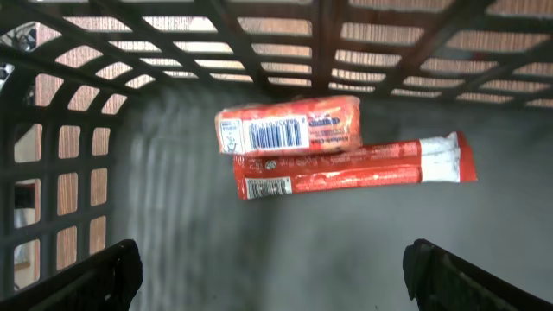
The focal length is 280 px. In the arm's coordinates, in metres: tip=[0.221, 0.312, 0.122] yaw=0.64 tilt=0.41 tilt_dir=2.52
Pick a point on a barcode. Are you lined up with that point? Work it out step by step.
Barcode: at (263, 187)
Going straight down, the gripper lands at: (295, 194)
Gap right in the image ≈ -0.021 m
Gap up in the image ≈ 0.006 m
Image right, in the arm's axes = (cos(yaw), sin(yaw)) = (cos(0.64), sin(0.64)) = (0.802, 0.597)
Image up, in the arm's axes = (-sin(yaw), cos(yaw)) = (-0.597, 0.802)
Move = gap right × image right + gap up × image up = -0.021 × (0.802, 0.597) + 0.006 × (-0.597, 0.802) = (-0.020, -0.008) m
Target = tip + move = (0.221, 0.312) + (-0.020, -0.008) = (0.201, 0.304) m
Distance to move = √((-0.020)² + (-0.008)²) = 0.022 m
Lined up (within 0.02 m)? 0.022 ≥ 0.02, so no
